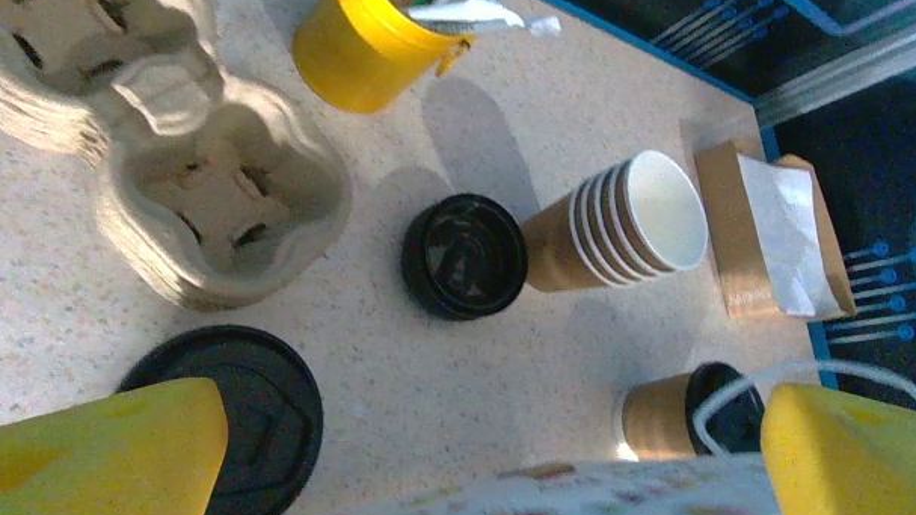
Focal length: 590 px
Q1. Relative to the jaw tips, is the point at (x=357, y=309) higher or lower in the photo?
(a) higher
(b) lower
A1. a

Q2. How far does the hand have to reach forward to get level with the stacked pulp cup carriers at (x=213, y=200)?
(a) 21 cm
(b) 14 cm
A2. a

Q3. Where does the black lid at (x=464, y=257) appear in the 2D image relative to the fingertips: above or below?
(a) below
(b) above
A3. b

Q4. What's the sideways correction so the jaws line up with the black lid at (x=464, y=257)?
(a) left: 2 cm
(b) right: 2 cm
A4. a

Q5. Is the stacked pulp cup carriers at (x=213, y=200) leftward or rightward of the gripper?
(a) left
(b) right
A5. a

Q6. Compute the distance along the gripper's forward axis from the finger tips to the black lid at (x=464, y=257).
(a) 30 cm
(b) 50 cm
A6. a

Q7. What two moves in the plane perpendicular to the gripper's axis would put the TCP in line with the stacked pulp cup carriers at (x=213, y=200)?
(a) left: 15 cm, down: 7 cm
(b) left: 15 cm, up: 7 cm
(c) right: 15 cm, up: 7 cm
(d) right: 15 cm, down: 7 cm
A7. a

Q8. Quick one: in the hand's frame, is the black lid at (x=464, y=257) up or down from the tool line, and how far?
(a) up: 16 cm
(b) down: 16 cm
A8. b

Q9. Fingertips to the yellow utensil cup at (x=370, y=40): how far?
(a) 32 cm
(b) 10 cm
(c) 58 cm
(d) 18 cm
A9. a

